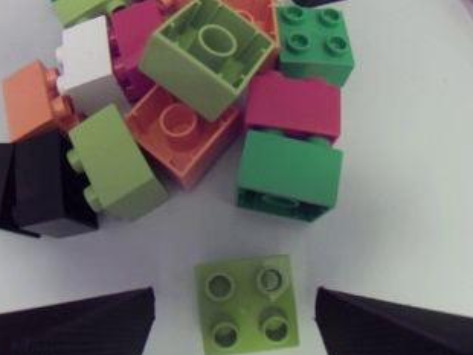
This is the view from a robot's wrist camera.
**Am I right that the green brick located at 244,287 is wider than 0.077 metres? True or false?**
false

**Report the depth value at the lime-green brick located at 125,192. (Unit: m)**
about 0.103 metres

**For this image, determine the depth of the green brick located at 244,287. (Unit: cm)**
about 10.9 centimetres

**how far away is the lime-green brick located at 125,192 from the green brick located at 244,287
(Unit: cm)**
about 4.8 centimetres

